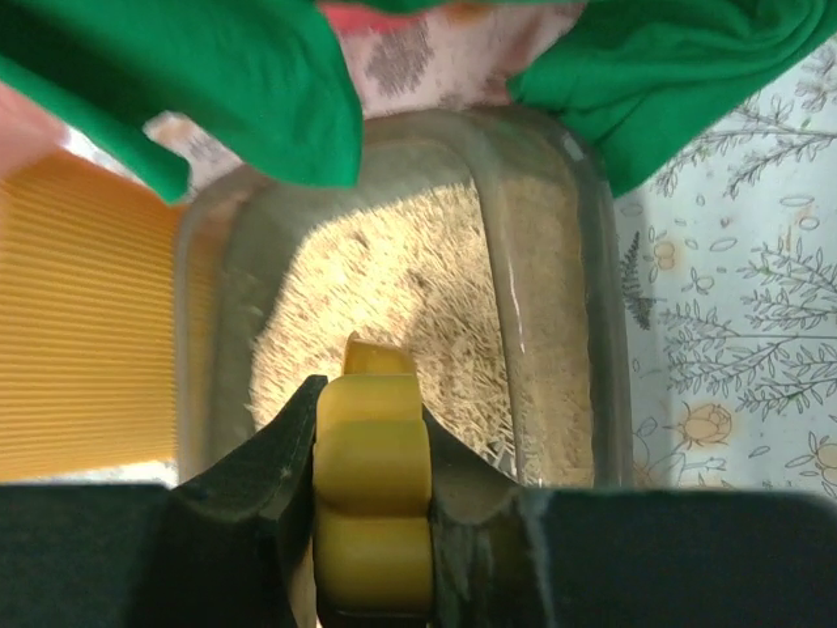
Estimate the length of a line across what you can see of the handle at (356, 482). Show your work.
Real span ≈ 1.8 cm
Endpoints: (313, 483), (432, 482)
Span in pixels = √((432 − 313)² + (483 − 482)²) = 119 px
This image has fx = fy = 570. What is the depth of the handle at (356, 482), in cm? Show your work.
Distance from the camera = focal length × real span ÷ span in pixels = 570 × 1.8 ÷ 119 = 8.6 cm
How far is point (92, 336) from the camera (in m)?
0.347
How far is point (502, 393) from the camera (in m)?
0.304
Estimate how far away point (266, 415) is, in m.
0.387
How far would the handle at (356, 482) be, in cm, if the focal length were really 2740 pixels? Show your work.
Distance from the camera = focal length × real span ÷ span in pixels = 2740 × 1.8 ÷ 119 = 41.4 cm
